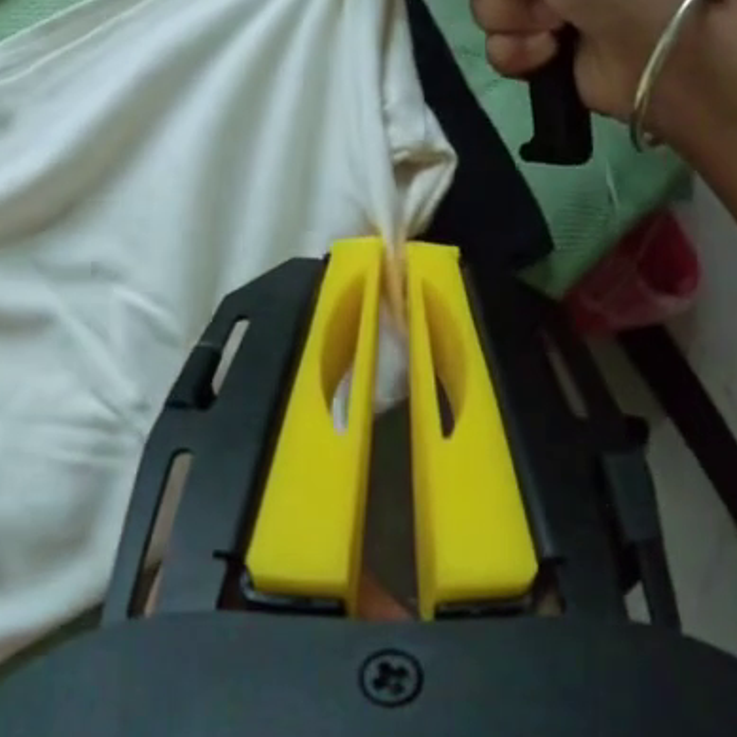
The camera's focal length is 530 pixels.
Depth order question: does point (413,650) come after point (29,2) going away from the camera? (Y/N) -> N
what is distance between point (683,567) and point (559,275)
(Unit: centimeters) Number only. -> 116.0
How far does the camera sit from point (559,275) (centimeters)? Number only. -> 53.5
Please estimate how far point (413,650) lies from point (468,686). (Unit: centimeters) Number only. -> 0.7
Which sits closer to the camera, point (468,686) or point (683,567), in this frame? -> point (468,686)
What's the z-distance of point (467,129) from the camera (centimeters)? Number only. -> 44.8
